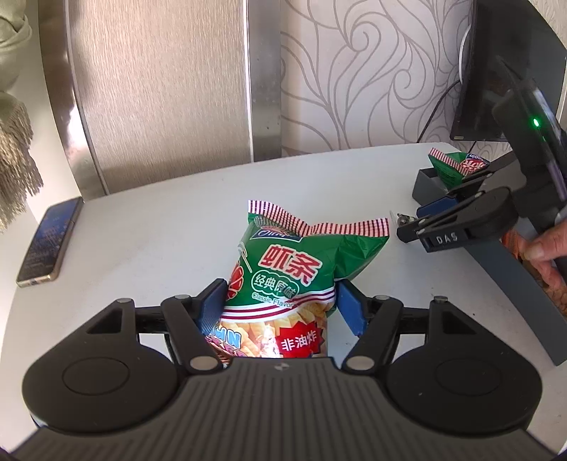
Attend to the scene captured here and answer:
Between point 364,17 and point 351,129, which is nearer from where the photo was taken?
point 364,17

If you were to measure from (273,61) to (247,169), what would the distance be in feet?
0.590

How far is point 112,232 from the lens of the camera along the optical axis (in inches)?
10.95

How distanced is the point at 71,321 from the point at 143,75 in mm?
347

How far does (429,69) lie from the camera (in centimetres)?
49.9

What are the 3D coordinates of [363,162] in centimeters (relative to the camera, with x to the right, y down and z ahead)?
(13.0, -9.7, 40.8)

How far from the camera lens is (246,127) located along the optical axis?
0.428 m

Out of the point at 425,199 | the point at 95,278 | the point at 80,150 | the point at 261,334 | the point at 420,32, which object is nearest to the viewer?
the point at 261,334

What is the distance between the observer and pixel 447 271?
231mm

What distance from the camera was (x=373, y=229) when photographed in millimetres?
144

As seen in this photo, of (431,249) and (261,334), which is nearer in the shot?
(261,334)

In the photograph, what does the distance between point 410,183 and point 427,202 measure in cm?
6.8

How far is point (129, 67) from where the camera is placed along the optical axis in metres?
0.301

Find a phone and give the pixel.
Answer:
[49, 244]

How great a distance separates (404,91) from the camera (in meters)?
0.523

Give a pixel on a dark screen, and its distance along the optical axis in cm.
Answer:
(486, 71), 43.6 cm

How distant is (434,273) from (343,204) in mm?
139

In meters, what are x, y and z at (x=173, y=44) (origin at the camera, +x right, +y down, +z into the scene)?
(-0.164, -0.264, 0.304)

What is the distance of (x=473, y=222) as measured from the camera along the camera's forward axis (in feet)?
0.476
